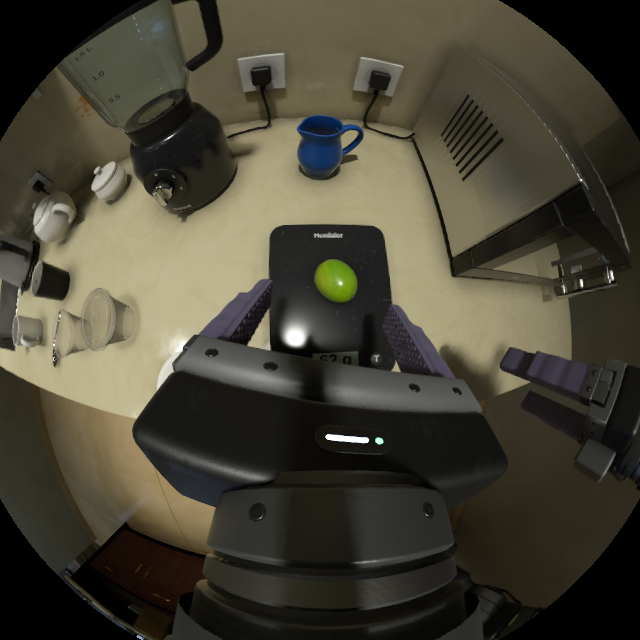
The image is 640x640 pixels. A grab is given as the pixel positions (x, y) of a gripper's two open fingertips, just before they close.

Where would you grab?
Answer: [[291, 139], [347, 144]]

